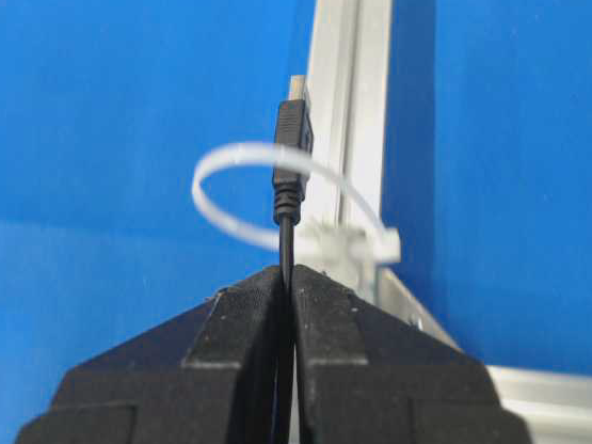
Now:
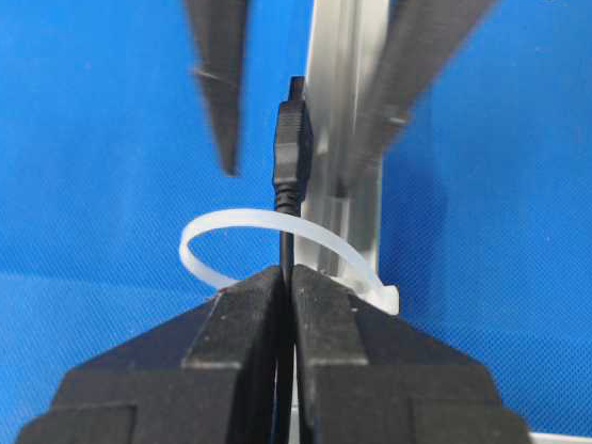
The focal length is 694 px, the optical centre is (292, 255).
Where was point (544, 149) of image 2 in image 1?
[542, 114]
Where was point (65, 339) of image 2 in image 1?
[80, 287]
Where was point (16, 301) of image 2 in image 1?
[33, 251]
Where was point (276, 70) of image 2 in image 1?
[284, 38]
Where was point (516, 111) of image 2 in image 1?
[516, 78]
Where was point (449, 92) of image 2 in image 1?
[451, 59]
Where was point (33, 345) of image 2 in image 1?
[49, 291]
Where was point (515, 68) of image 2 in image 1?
[516, 38]
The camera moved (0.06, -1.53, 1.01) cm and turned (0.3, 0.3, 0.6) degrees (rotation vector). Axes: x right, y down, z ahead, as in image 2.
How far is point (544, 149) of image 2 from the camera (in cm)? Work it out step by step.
In image 1: (542, 114)
Lens distortion: small
Without the rotation = (542, 114) rotated by (-0.3, -0.3, -0.6) degrees = (536, 115)
Parallax in y = 115 - 149 = -34 px
Pixels from centre = 115 - 255 = -140 px
Depth = (focal length × move down - pixels from centre × move ahead) / parallax = (694 × (-1.53) - (-140) × 1.01) / (-34) = (-1061.82 - (-141.4)) / (-34) = -920.42 / (-34) = 27.1 cm
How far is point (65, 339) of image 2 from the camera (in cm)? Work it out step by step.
In image 1: (80, 287)
Lens distortion: small
Without the rotation = (80, 287) rotated by (-0.3, -0.3, -0.6) degrees = (76, 293)
Parallax in y = 293 - 339 = -46 px
Pixels from centre = 293 - 255 = 38 px
Depth = (focal length × move down - pixels from centre × move ahead) / parallax = (694 × (-1.53) - 38 × 1.01) / (-46) = (-1061.82 - 38.38) / (-46) = -1100.2 / (-46) = 23.9 cm
